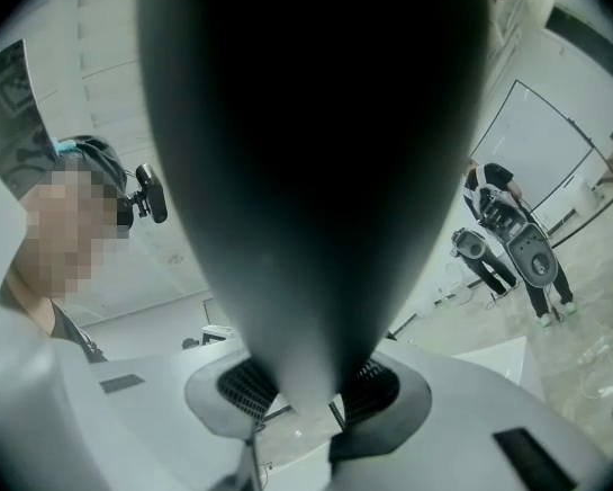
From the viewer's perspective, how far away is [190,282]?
99.31 inches

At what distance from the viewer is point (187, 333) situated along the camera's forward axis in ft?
7.979

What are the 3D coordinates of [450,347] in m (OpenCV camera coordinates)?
(1.812, 1.290, 1.540)

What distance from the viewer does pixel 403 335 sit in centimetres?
287.9

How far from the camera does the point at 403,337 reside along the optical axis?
2767 millimetres

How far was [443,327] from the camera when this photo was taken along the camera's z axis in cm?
209.9

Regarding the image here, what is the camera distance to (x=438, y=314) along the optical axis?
2.687 m

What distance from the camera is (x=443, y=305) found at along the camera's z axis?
9.374ft

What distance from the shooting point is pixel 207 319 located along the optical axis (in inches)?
106.02

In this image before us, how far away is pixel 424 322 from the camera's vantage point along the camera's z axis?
109.98 inches
